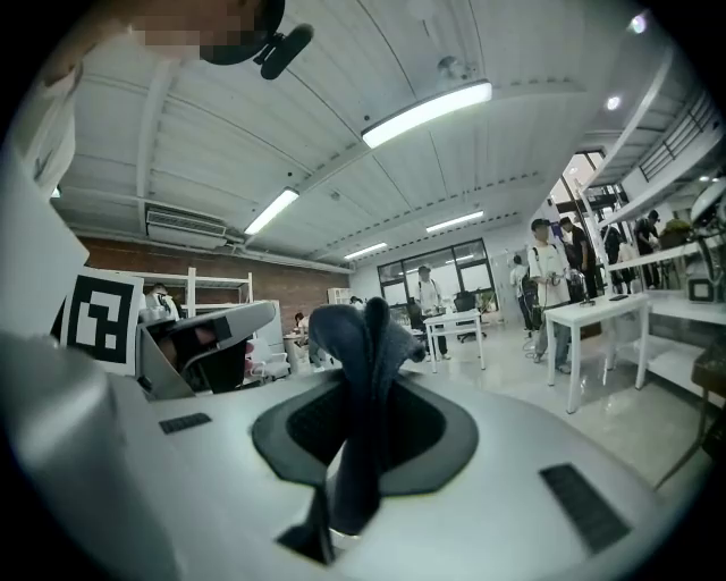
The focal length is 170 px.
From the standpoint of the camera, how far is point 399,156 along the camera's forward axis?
1.87m

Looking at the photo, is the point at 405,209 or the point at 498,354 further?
the point at 405,209

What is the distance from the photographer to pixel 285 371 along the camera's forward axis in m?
2.85

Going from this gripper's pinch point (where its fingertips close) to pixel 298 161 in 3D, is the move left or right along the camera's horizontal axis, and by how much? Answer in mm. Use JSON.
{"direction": "left", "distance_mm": 820}

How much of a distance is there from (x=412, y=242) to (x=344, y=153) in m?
3.58

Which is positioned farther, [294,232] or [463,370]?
[294,232]

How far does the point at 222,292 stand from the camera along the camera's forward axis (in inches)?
107.35

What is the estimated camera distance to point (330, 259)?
495.2 cm

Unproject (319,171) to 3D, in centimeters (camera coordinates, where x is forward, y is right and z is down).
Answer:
(189.0, -61.4, -144.2)

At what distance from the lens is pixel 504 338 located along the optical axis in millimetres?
2861

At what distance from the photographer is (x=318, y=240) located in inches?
156.20

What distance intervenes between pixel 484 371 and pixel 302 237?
13.876 ft

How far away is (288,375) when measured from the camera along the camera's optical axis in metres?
2.99

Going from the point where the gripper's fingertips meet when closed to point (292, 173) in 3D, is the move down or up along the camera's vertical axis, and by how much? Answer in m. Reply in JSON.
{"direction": "up", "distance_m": 1.498}

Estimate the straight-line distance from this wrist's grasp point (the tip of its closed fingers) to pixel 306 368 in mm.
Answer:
3931

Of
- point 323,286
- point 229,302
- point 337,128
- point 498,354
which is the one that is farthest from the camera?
point 323,286

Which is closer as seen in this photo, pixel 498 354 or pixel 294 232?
pixel 498 354

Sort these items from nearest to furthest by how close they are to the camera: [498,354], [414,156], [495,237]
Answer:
[414,156]
[498,354]
[495,237]

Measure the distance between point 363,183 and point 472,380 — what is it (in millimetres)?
3095

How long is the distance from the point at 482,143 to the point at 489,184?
3.733 ft

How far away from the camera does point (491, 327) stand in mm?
3914

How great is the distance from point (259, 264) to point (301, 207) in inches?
72.84

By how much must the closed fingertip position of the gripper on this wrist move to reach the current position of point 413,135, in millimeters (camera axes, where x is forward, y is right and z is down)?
(1455, 533, -1786)

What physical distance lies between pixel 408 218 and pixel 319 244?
7.545 ft

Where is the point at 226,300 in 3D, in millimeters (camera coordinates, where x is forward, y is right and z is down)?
(2768, -2754, 280)

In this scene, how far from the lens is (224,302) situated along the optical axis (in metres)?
2.72

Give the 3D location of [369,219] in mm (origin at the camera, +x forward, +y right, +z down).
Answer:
(3431, 30, -1382)
